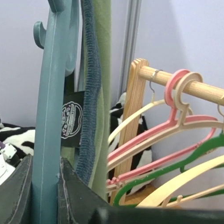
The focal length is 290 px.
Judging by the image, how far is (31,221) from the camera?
100mm

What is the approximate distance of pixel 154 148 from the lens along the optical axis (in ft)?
3.786

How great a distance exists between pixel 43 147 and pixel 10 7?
2.716ft

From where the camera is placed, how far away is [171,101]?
628 millimetres

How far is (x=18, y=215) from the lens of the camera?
7.1cm

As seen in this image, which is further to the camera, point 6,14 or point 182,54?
point 182,54

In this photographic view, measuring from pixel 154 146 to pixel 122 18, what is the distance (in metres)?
0.494

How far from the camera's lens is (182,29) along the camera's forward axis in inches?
38.26

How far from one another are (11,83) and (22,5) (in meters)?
0.248

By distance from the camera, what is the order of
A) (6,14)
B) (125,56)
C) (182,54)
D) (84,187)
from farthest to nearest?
(125,56), (182,54), (6,14), (84,187)

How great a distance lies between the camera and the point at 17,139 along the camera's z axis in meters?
0.897

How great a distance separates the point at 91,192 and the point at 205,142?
1.759 feet

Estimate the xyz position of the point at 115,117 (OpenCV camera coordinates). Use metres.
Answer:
(0.007, 0.021, 1.113)

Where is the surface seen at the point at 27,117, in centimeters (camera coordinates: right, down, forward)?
(-30.3, 1.8, 100.1)

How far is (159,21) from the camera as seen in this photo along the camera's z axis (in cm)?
103.7

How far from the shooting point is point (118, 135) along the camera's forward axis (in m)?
0.783

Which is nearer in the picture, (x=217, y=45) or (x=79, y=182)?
(x=79, y=182)
